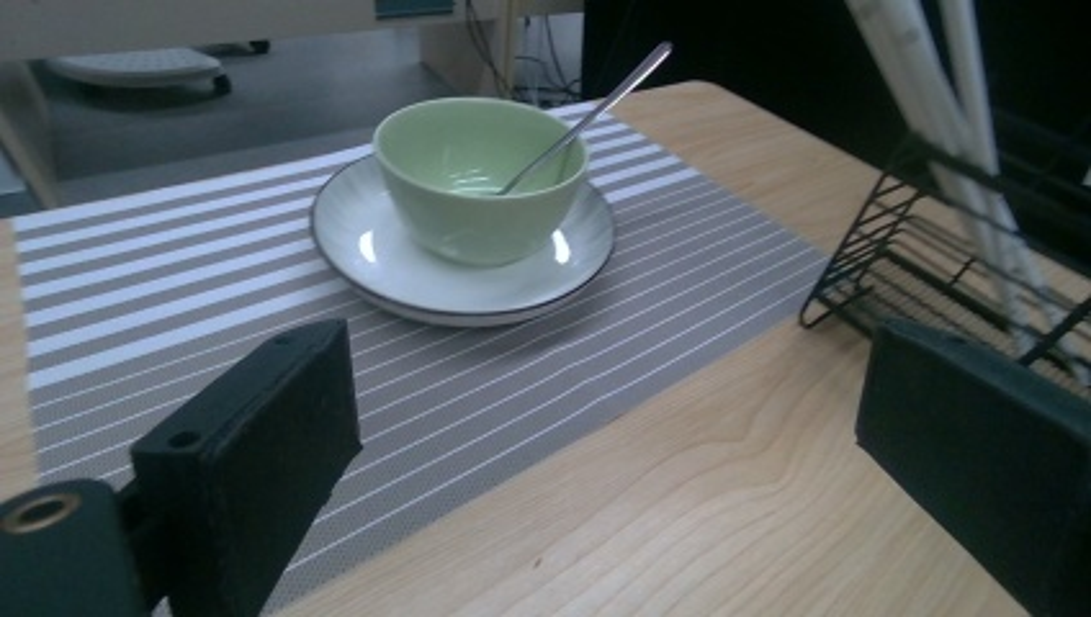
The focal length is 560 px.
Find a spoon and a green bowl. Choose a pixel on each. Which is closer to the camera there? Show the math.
Spoon: pixel (660, 52), depth ≈ 32.3 cm
Green bowl: pixel (456, 145), depth ≈ 36.2 cm
Comparison: 32.3 < 36.2
Closer to the camera: spoon
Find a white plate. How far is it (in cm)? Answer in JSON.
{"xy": [433, 289], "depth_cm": 31.9}
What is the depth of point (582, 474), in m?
0.253
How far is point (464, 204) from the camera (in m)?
0.275
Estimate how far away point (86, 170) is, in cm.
133.7
